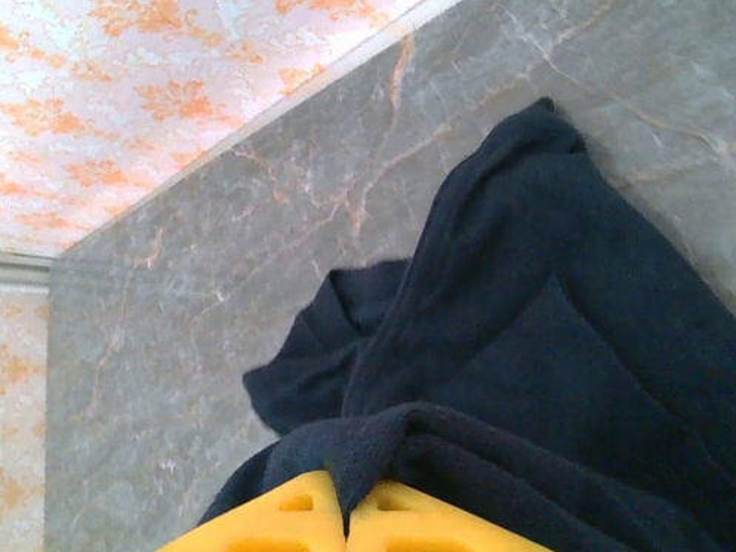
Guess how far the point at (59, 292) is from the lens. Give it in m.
About 0.631 metres.
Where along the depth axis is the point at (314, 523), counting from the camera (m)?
Approximately 0.073 metres.
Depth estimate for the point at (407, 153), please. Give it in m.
Maybe 0.284 metres.
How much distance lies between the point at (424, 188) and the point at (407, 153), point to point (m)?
About 0.022 metres, straight-line.
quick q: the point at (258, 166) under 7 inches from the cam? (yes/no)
No
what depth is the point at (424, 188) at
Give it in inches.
Roughly 10.8 inches from the viewpoint.
